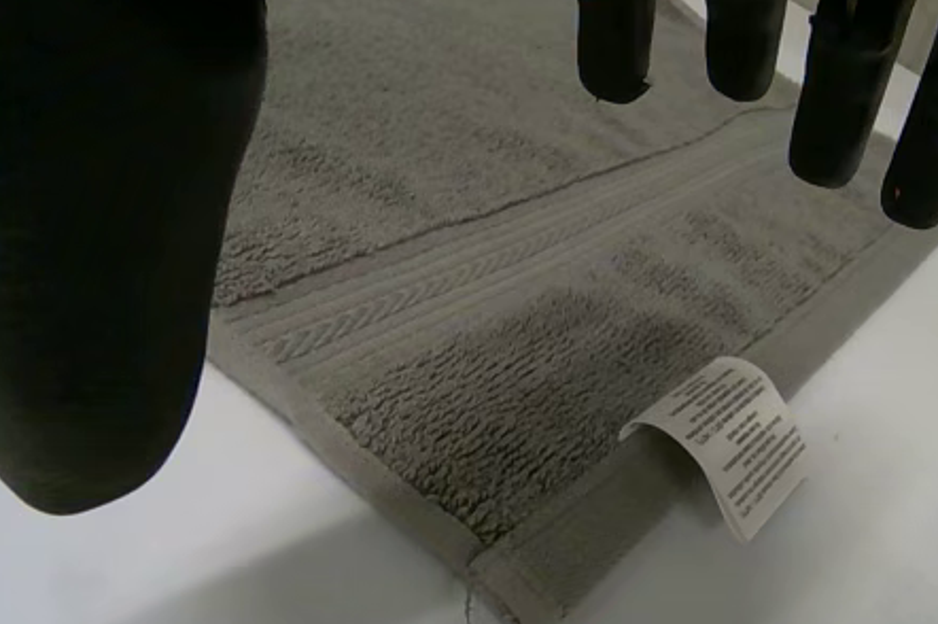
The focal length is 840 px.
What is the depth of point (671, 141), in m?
0.347
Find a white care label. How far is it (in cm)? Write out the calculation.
Location: (726, 417)
Edges: (674, 389), (791, 491)
Apparent size = √((791 - 674)² + (491 - 389)²) = 155 px
Real size ≈ 3.8 cm
Depth = focal length × real size / apparent size = 840 × 3.8 / 155 = 20.6 cm
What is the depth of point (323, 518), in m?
0.163
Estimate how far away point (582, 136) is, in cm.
32.5
